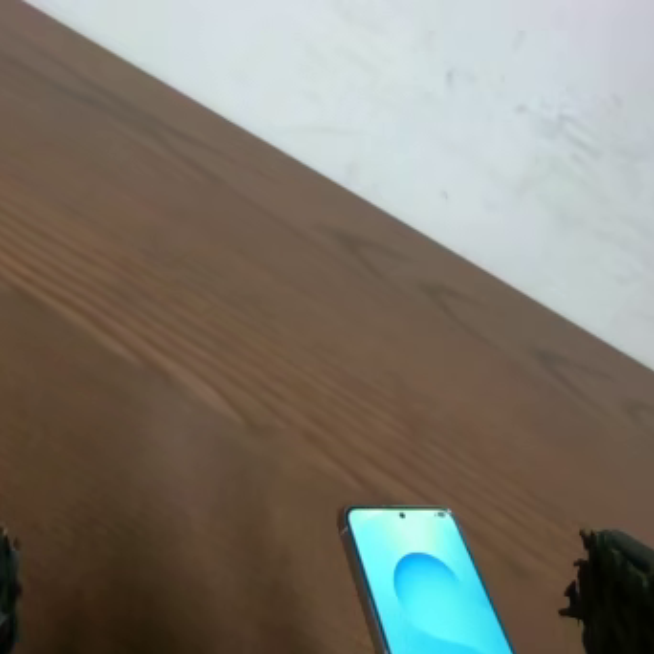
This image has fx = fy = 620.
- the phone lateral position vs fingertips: right: 6 centimetres
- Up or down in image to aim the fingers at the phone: down
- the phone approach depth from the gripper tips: 13 centimetres
